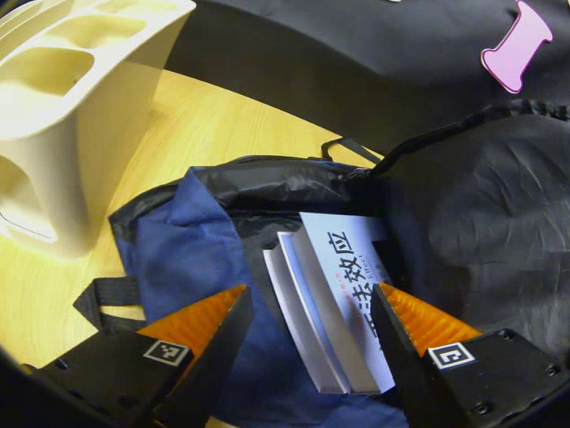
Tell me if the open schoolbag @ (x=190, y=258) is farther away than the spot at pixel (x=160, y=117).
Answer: no
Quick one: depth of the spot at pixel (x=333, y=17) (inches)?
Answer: 11.7in
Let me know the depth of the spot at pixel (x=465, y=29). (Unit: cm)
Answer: 25.1cm
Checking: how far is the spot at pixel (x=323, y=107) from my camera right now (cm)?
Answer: 47.1cm
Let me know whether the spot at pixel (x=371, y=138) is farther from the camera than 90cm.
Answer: no
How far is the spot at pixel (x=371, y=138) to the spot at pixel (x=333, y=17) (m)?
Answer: 0.332m
